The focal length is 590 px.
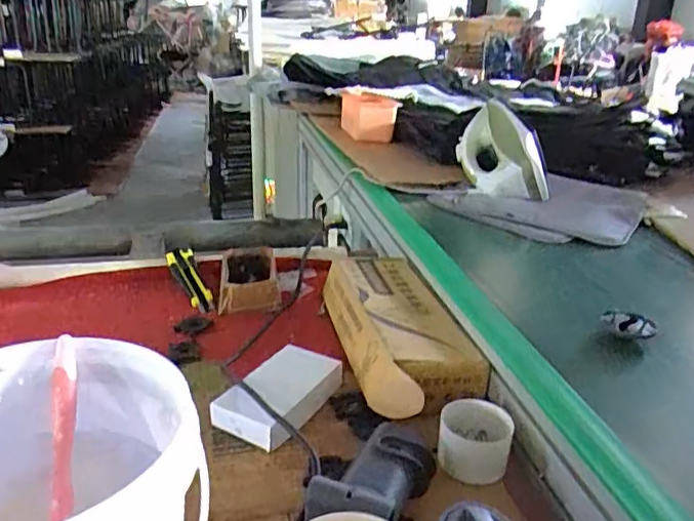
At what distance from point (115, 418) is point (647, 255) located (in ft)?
2.601

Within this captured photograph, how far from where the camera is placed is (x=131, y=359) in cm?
40.2

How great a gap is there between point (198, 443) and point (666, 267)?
790 millimetres

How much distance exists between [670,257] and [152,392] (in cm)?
80.4

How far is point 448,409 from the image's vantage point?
22.54 inches

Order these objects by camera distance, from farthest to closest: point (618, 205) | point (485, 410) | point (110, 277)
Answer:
point (618, 205) → point (110, 277) → point (485, 410)

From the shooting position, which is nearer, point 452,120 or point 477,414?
point 477,414

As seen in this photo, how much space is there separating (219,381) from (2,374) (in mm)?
285

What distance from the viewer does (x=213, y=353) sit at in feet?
2.401

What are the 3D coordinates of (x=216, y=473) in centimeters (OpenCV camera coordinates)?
(-11.9, 19.4, 54.0)

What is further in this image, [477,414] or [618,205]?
[618,205]

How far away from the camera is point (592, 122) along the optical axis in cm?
119.8

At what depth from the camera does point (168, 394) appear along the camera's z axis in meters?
0.396

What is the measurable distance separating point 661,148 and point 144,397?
1.150 metres

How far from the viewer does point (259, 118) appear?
274.1 cm

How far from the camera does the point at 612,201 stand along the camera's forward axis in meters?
1.096

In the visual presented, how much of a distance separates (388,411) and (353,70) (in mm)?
1782

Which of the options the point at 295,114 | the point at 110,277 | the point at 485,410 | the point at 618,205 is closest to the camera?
the point at 485,410

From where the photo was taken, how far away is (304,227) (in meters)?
1.185

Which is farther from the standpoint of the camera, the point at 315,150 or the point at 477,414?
the point at 315,150

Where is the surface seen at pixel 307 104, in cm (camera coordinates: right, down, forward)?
(-14.0, -54.6, 206.3)

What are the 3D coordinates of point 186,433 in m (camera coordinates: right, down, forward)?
(-0.092, 0.099, 0.339)

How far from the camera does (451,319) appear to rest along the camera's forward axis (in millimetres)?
710
